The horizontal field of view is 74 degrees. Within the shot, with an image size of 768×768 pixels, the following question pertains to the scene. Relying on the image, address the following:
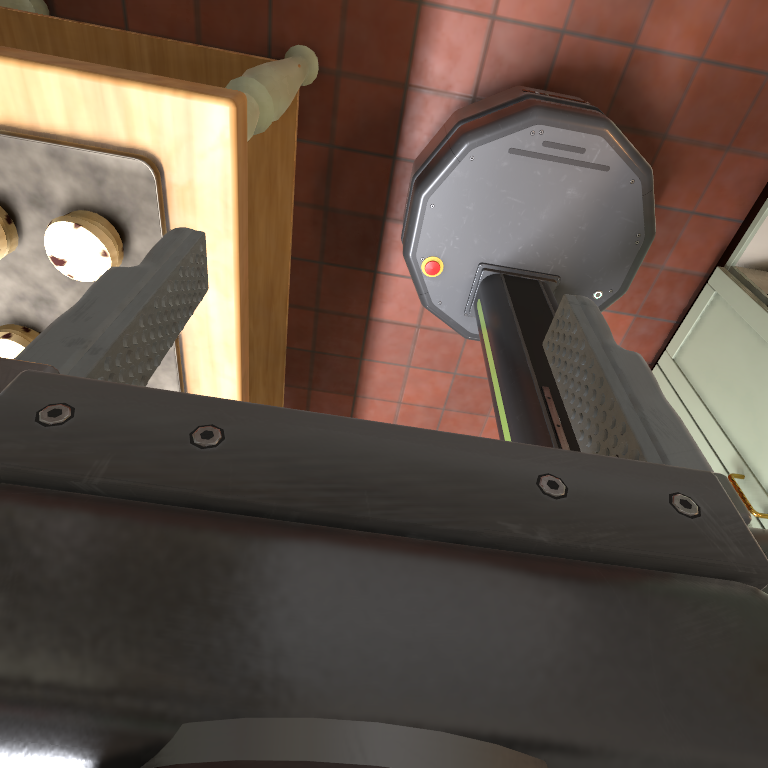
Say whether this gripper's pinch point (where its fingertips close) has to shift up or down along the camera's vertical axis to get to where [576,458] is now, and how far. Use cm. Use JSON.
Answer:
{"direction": "down", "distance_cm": 4.1}

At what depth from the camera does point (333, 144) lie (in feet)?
3.902

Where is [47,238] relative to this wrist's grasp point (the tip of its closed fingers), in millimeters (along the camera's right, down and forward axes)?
(-274, -89, 250)

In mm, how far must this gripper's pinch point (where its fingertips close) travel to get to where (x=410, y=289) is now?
1280

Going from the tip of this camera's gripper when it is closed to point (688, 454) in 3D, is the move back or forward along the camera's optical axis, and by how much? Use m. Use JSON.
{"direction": "back", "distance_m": 0.056}

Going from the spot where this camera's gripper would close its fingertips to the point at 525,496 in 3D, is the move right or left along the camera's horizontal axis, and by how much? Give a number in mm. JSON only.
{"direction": "right", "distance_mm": 20}

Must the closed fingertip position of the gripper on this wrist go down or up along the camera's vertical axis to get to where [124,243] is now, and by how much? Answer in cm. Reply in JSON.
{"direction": "up", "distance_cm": 9.4}

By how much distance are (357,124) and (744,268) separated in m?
0.977

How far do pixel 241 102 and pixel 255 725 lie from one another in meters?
0.436

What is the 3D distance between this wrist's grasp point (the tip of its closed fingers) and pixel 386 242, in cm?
122.2

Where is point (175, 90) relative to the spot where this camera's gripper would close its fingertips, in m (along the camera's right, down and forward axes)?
(-0.153, -0.186, 0.210)

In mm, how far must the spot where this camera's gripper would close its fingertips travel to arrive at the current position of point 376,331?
1353

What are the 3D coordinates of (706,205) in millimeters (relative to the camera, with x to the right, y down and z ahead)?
(792, -439, 1242)

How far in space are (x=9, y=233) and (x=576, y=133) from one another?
89.1 centimetres

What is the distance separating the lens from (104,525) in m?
0.057

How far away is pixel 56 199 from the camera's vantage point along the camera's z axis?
1.382 ft

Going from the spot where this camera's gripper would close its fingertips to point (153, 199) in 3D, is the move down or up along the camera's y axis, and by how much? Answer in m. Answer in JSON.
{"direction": "up", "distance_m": 0.123}

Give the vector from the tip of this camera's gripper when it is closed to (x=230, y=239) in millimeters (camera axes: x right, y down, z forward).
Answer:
(-133, -96, 278)

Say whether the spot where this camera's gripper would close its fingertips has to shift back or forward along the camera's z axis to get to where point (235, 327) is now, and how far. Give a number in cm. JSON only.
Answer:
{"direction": "forward", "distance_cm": 33.5}

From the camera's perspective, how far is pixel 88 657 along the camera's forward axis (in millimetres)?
47
